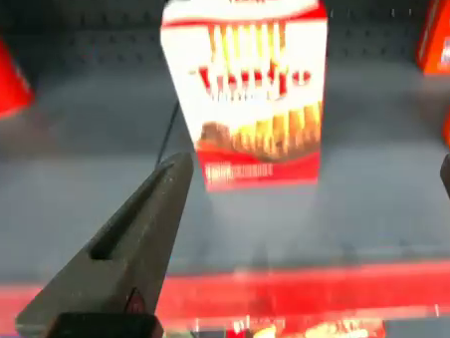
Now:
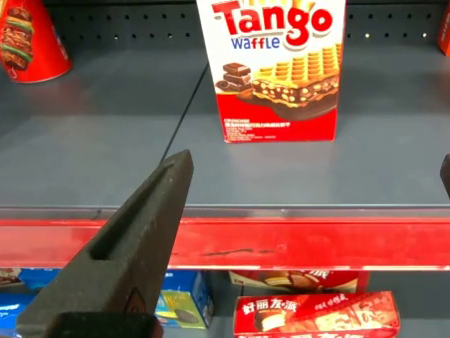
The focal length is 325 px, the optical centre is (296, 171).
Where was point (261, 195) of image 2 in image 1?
[247, 250]
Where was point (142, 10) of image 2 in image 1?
[108, 34]
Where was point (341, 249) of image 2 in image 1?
[330, 297]
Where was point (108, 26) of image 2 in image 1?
[71, 51]
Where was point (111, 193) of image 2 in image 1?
hidden
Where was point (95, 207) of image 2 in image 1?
hidden
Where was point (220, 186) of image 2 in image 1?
[204, 241]
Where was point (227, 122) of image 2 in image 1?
[207, 167]
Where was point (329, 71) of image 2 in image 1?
[310, 122]
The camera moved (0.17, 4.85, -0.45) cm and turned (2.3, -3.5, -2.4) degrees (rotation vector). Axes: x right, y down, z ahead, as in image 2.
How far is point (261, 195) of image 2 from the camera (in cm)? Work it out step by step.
Match in image 1: (247, 250)
Lens distortion: small
Without the rotation = (247, 250) rotated by (-2.3, 3.5, 2.4) degrees = (263, 262)
Parallax in y = 262 − 195 = 67 px
Pixels from centre = 262 − 171 = 91 px
Depth = (focal length × move down − pixels from centre × move ahead) / parallax = (325 × 4.85 − 91 × (-0.45)) / 67 = (1576.25 − (-40.95)) / 67 = 1617.2 / 67 = 24.1 cm
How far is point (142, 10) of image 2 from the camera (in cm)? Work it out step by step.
Match in image 1: (108, 34)
Lens distortion: small
Without the rotation = (108, 34) rotated by (-2.3, 3.5, 2.4) degrees = (142, 46)
Parallax in y = 46 − 10 = 36 px
Pixels from centre = 46 − 171 = -125 px
Depth = (focal length × move down − pixels from centre × move ahead) / parallax = (325 × 4.85 − (-125) × (-0.45)) / 36 = (1576.25 − 56.25) / 36 = 1520 / 36 = 42.2 cm
